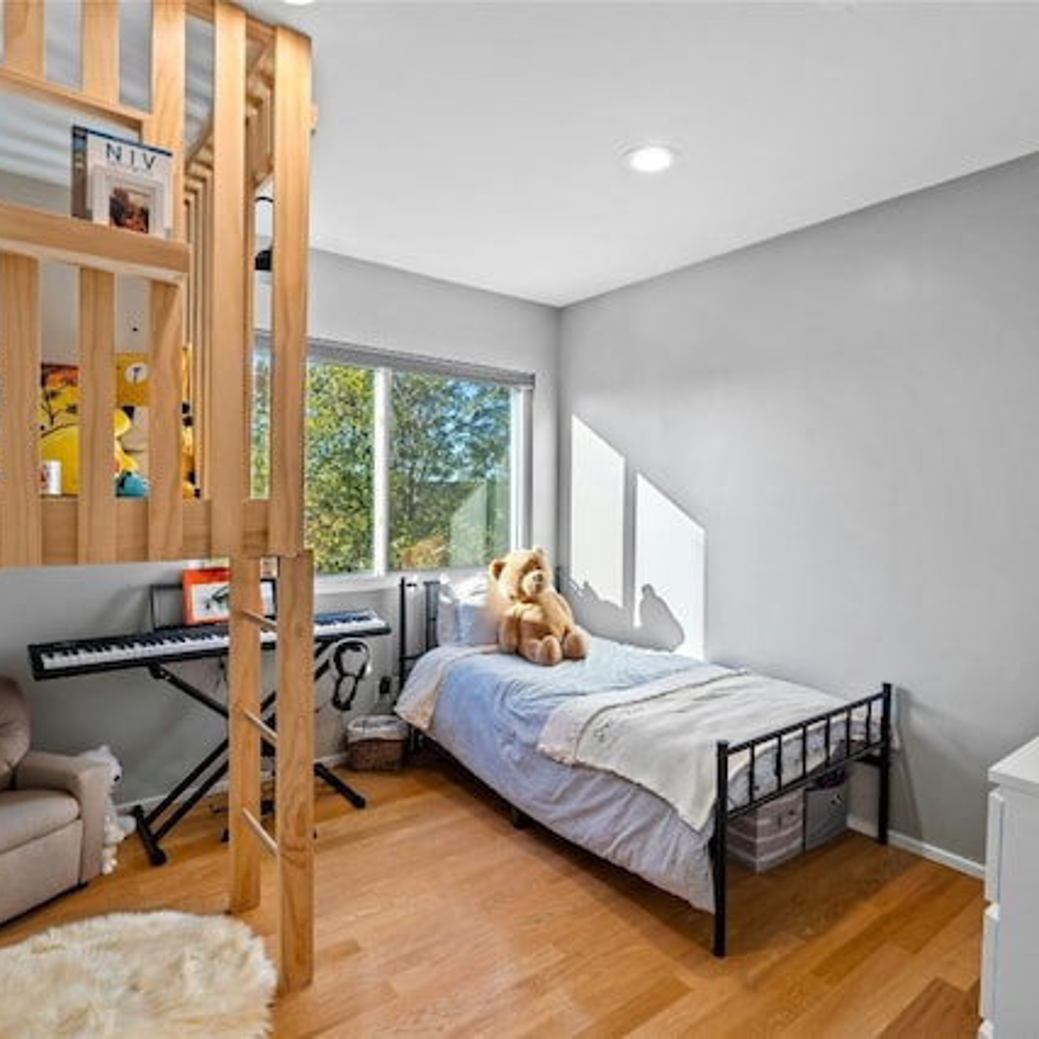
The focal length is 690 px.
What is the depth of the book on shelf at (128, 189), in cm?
152.6
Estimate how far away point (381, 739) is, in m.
3.459
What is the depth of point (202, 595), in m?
3.055
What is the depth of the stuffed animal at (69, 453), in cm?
197.0
